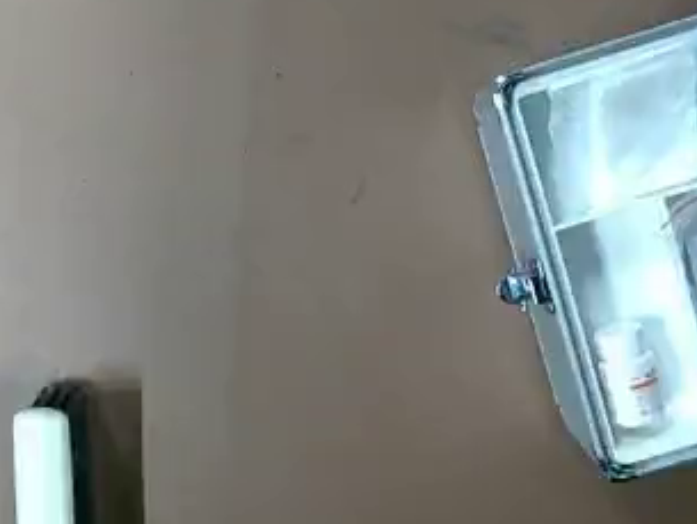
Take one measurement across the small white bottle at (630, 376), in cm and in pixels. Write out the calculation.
True size ~ 6.4 cm
Edge pixels: (617, 322), (643, 429)
Apparent size = sqrt((643 - 617)**2 + (429 - 322)**2) = 110 px
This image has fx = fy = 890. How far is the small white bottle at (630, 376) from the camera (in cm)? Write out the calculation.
Depth = focal length * true size / apparent size = 890 * 6.4 / 110 = 51.8 cm
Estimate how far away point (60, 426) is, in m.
0.59
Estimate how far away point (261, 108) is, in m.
0.62
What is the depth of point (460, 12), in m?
0.61
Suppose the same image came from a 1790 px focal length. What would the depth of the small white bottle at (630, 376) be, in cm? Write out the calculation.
Depth = focal length * true size / apparent size = 1790 * 6.4 / 110 = 104.1 cm
